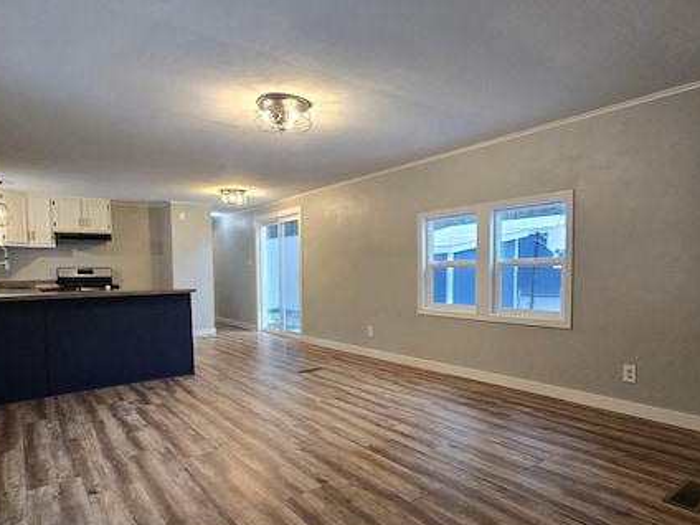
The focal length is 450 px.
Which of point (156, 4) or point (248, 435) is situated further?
point (248, 435)

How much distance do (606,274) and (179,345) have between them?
4.25m

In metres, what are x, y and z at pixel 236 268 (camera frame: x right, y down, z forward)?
(-2.30, 0.16, 9.04)

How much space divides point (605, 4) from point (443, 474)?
2482 millimetres

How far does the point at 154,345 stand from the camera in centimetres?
474

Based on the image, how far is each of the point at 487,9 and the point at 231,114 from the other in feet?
6.62

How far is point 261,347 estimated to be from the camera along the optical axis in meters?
6.56

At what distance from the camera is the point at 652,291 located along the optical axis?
3.29m

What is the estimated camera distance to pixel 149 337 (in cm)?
472

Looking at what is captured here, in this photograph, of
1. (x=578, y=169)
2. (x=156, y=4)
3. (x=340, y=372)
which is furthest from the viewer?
(x=340, y=372)

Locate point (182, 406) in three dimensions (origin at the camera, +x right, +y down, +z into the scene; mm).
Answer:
(-1443, 1254, 3719)

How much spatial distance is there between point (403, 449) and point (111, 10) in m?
2.83

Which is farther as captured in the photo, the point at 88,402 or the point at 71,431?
the point at 88,402

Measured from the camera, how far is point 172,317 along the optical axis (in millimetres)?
4878

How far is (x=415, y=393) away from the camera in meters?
4.04

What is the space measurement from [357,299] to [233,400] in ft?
8.16

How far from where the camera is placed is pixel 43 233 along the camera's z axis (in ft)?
22.2

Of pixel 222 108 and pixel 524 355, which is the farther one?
pixel 524 355

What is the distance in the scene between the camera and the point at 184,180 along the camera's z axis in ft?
19.3

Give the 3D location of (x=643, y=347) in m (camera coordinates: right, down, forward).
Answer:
(2.19, 0.65, 3.31)

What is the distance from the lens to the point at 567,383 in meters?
3.74

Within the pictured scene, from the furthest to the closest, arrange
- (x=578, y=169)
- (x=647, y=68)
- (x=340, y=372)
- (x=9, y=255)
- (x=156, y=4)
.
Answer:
(x=9, y=255)
(x=340, y=372)
(x=578, y=169)
(x=647, y=68)
(x=156, y=4)

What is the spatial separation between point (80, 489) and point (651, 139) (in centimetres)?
431
